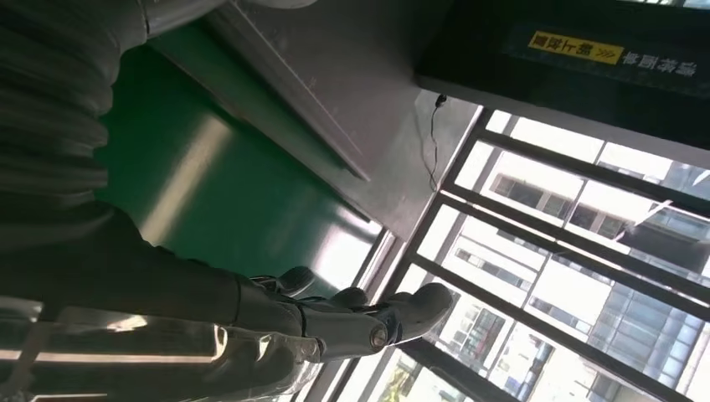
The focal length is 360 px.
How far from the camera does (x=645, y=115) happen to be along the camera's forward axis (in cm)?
36.3

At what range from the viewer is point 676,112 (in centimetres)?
35.2

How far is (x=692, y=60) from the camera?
0.354 m

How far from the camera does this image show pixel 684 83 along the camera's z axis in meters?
0.353

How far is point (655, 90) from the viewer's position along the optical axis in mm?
363

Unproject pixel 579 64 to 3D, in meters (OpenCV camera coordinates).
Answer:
(0.252, -0.158, 0.397)

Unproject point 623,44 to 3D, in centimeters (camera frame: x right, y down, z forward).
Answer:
(28.9, -17.3, 38.3)

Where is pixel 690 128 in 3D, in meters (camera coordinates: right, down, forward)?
(0.325, -0.075, 0.345)

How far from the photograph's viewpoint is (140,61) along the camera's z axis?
25.3 cm

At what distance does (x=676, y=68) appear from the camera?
35.9 centimetres

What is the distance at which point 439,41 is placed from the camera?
47.0 cm

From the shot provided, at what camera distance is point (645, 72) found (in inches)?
14.53
